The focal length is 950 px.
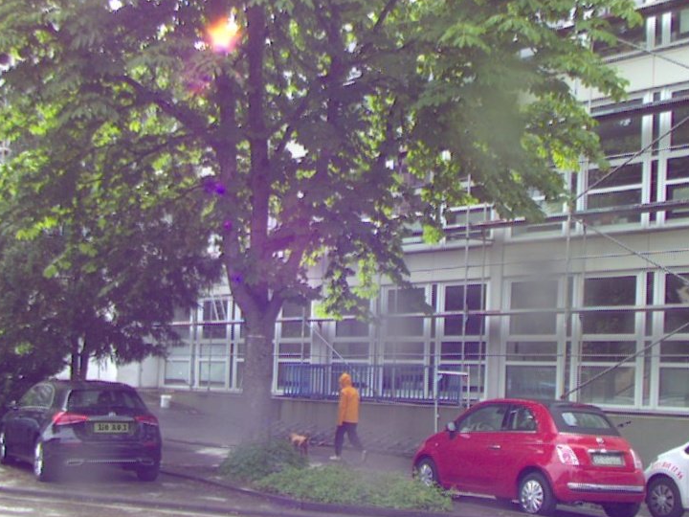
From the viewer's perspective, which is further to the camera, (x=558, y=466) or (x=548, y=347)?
(x=548, y=347)

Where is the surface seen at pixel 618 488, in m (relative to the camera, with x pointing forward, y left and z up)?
(11.78, -3.33, -2.73)

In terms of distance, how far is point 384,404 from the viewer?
22.7m

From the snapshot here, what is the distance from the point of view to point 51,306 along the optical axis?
64.0 feet

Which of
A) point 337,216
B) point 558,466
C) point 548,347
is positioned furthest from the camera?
point 548,347

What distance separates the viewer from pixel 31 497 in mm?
11285

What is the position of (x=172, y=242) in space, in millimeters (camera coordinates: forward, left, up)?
(18236, 3330, 286)

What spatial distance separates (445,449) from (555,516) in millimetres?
2021

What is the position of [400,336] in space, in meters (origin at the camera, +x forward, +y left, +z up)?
(24.82, -1.40, -1.96)

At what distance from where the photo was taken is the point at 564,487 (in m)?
11.5

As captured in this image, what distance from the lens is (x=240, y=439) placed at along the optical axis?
15.2 meters

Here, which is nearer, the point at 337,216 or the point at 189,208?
the point at 337,216

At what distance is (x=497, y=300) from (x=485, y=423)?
9528mm

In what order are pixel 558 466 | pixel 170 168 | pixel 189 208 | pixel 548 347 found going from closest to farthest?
pixel 558 466 → pixel 170 168 → pixel 189 208 → pixel 548 347

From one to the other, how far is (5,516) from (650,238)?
15.5m

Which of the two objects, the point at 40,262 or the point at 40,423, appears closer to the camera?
the point at 40,423

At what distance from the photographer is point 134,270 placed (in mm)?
19444

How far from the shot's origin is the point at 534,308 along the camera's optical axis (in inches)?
859

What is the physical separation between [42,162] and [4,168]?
0.65m

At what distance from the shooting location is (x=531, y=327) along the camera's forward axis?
78.2ft

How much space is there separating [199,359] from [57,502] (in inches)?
748

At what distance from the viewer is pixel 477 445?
12.9m

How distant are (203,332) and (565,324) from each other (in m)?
14.5
